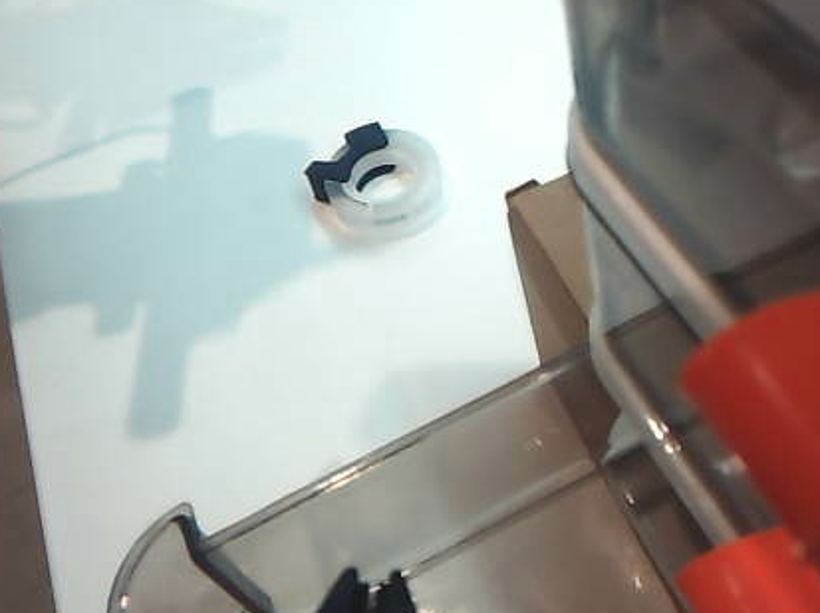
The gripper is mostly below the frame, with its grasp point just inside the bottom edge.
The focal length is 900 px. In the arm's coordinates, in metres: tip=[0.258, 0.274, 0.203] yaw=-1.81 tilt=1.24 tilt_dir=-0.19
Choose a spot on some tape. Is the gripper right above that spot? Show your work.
Tape: at (380, 187)
Spot straight below the gripper: below the picture
Offset right in the picture ≈ -0.055 m
Offset up in the picture ≈ 0.238 m
Picture right, in the arm's axes = (cos(yaw), sin(yaw)) = (cos(-1.81), sin(-1.81)) = (-0.237, -0.972)
Picture up, in the arm's axes = (-sin(yaw), cos(yaw)) = (0.972, -0.237)
Move = offset right × picture right + offset up × picture up = -0.055 × (-0.237, -0.972) + 0.238 × (0.972, -0.237) = (0.244, -0.003) m
New position = tip + move = (0.258, 0.274) + (0.244, -0.003) = (0.502, 0.271) m
Distance to move = √(0.244² + (-0.003)²) = 0.244 m
Lined up (within 0.02 m)? 0.244 ≥ 0.02, so no
